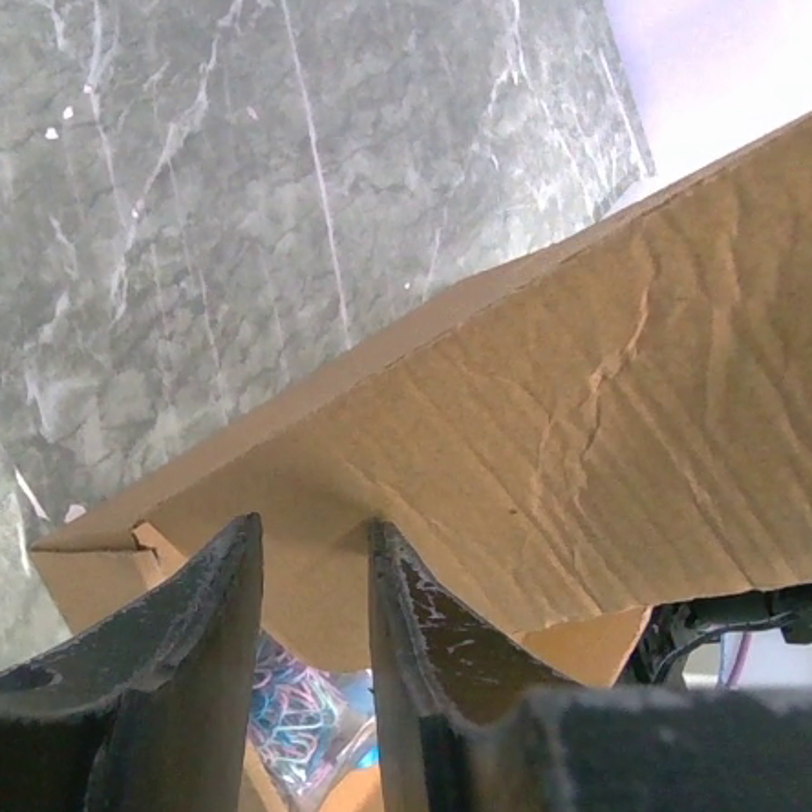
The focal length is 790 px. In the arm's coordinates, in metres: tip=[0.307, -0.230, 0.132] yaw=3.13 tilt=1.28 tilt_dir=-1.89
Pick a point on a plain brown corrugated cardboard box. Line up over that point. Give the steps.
Plain brown corrugated cardboard box: pixel (778, 390)
Spot straight below the gripper: (50, 566)
Error right in the picture ≈ 0.017 m
Error up in the picture ≈ 0.015 m
Picture right, in the arm's axes = (cos(yaw), sin(yaw)) = (cos(3.13), sin(3.13)) = (-1.000, 0.012)
Picture up, in the arm's axes = (-sin(yaw), cos(yaw)) = (-0.012, -1.000)
Move = error right * picture right + error up * picture up = 0.017 * (-1.000, 0.012) + 0.015 * (-0.012, -1.000) = (-0.017, -0.015) m
Target = tip + move = (0.307, -0.230) + (-0.017, -0.015) = (0.290, -0.245) m
Distance to move = sqrt((-0.017)^2 + (-0.015)^2) = 0.023 m
Already lined up (within 0.02 m)? 0.023 >= 0.02, so no
